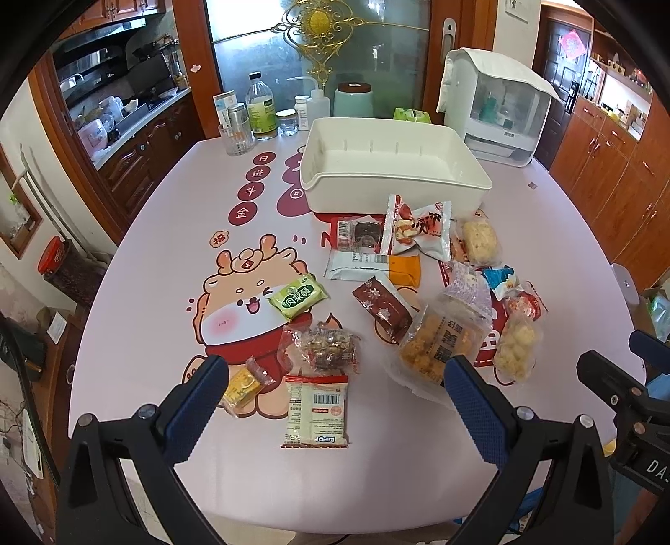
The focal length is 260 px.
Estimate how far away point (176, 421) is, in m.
0.061
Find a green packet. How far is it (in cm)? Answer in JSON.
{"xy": [298, 296], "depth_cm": 31.8}
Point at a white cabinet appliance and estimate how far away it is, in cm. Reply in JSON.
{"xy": [498, 113], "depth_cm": 42.7}
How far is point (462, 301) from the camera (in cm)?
27.4
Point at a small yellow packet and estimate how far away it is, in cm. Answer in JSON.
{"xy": [243, 388], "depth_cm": 25.5}
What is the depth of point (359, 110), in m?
0.538
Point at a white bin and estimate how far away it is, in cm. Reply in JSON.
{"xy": [394, 168], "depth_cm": 49.8}
